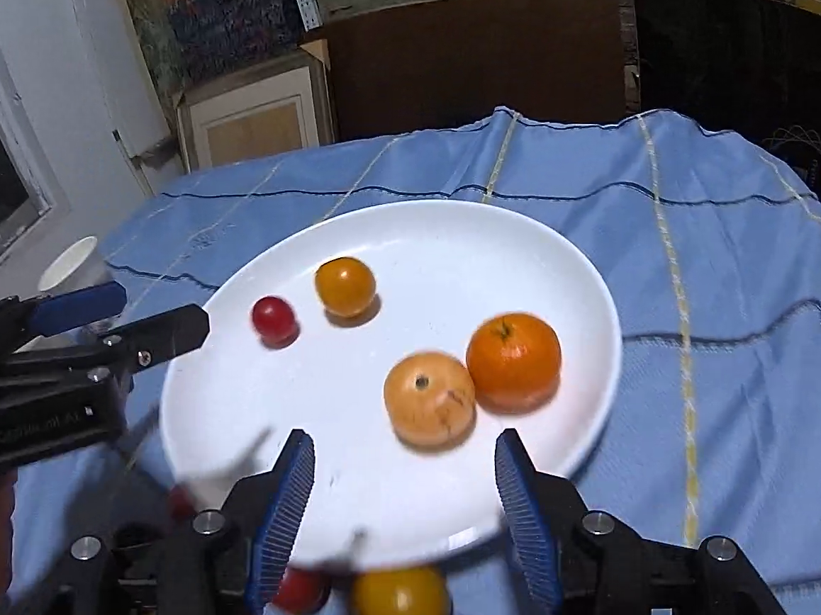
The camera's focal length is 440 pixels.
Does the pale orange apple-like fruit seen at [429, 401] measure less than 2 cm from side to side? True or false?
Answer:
False.
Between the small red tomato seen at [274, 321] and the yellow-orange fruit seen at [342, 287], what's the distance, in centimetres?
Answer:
Measured in 3D, the distance from the small red tomato seen at [274, 321] to the yellow-orange fruit seen at [342, 287] is 4.9 cm.
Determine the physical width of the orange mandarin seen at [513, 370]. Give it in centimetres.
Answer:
The orange mandarin seen at [513, 370] is roughly 4.3 cm across.
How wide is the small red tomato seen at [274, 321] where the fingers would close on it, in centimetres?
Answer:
From the image, the width of the small red tomato seen at [274, 321] is estimated at 2.8 cm.
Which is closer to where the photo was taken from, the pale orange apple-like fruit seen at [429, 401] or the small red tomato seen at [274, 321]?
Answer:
Depth-wise, of the pale orange apple-like fruit seen at [429, 401] and the small red tomato seen at [274, 321], the nearer is the pale orange apple-like fruit.
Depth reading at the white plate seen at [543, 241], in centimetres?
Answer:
The picture puts the white plate seen at [543, 241] at a depth of 25.8 cm.
